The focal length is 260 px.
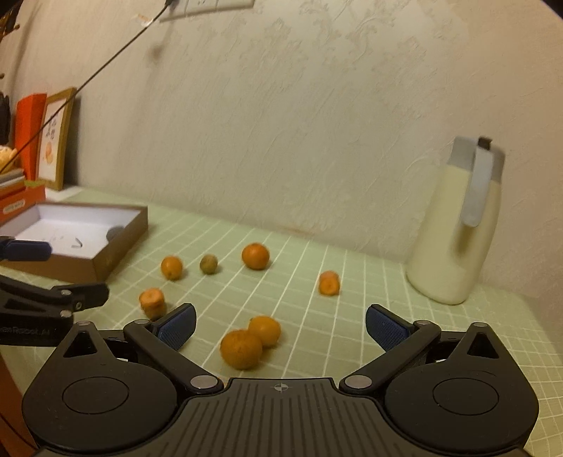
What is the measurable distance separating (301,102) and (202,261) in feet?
1.134

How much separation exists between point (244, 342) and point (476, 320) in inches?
14.88

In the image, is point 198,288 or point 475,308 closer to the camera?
point 198,288

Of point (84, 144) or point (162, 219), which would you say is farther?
point (84, 144)

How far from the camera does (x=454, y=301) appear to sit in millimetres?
368

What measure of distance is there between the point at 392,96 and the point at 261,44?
28.0 cm

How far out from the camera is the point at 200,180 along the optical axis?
1.890 ft

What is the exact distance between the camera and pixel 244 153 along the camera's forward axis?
0.526 m

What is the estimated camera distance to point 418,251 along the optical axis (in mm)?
411

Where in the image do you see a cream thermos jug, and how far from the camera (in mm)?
(454, 229), 332 mm

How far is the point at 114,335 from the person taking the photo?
7.7 cm

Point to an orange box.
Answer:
(21, 204)

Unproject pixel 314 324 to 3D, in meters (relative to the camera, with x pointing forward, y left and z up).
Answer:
(0.311, -0.039, -0.100)

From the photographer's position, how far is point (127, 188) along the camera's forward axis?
0.643m

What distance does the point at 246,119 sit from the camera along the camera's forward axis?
49.7cm

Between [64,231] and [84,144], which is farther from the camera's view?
[84,144]

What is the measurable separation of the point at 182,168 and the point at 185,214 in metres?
0.118

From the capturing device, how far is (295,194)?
0.530 metres

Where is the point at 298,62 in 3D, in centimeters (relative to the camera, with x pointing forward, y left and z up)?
(42.3, -3.2, 35.1)
